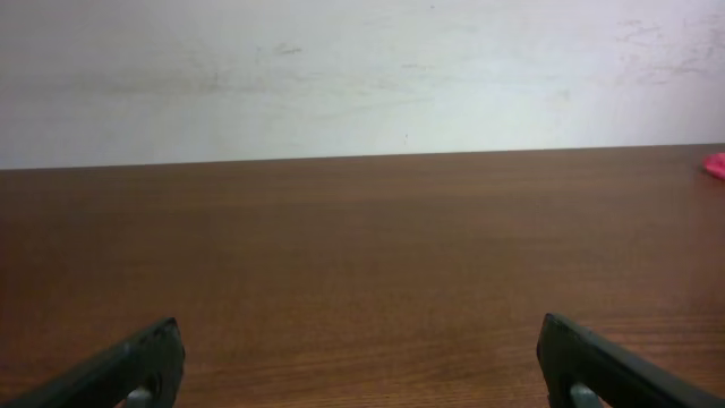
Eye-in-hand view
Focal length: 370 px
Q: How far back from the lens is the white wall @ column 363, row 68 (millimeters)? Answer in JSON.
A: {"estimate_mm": 563}
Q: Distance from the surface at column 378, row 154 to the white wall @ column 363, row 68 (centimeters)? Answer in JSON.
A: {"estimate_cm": 14.4}
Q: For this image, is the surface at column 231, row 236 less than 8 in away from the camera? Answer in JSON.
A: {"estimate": false}
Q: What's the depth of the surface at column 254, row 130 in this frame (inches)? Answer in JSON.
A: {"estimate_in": 23.3}
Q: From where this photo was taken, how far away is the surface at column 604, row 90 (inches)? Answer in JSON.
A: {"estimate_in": 24.1}
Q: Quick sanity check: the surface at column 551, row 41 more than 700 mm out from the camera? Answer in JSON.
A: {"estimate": false}
